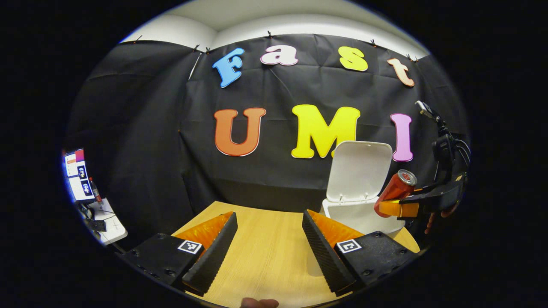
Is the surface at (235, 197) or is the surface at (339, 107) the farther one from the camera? The surface at (235, 197)
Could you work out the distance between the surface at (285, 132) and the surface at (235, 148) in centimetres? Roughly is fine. 27 cm
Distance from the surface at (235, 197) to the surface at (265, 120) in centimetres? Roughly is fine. 50 cm
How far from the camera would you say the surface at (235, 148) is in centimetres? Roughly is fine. 68 cm
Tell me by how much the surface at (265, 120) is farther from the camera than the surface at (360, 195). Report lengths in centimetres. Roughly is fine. 31 cm
